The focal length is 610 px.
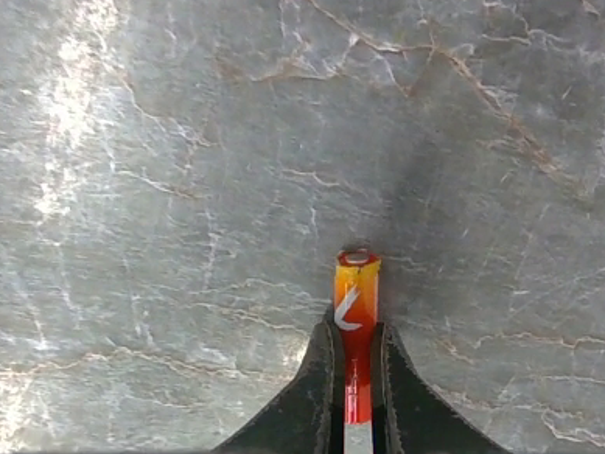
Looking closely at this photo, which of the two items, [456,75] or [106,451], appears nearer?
[456,75]

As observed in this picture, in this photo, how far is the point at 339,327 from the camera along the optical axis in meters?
0.140

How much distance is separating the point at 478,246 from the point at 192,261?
68 mm

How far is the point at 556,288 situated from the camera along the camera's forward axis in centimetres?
14.6

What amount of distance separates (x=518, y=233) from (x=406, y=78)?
1.80 inches

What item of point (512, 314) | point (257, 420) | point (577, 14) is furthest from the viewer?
point (512, 314)

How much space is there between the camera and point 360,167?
137 millimetres

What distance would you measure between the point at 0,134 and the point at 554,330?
13.7cm

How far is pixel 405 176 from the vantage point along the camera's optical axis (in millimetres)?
137

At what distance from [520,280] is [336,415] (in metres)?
0.074

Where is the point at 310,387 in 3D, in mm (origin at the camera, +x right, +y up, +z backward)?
(1, -27, -101)

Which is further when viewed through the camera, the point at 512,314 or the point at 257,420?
the point at 512,314

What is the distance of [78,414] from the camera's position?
6.41 inches

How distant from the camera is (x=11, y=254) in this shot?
147mm

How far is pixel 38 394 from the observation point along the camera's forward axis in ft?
0.527

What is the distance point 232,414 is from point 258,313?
0.104ft

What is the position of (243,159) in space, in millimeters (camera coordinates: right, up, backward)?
(-13, 15, -137)

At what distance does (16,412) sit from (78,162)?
7.2cm

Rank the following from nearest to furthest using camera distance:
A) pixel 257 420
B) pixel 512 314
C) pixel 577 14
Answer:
pixel 257 420 < pixel 577 14 < pixel 512 314

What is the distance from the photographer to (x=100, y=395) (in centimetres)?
16.1

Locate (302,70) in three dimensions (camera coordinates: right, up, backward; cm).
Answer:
(0.0, 3.3, -13.0)

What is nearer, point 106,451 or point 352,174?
point 352,174

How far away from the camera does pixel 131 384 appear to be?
159 millimetres
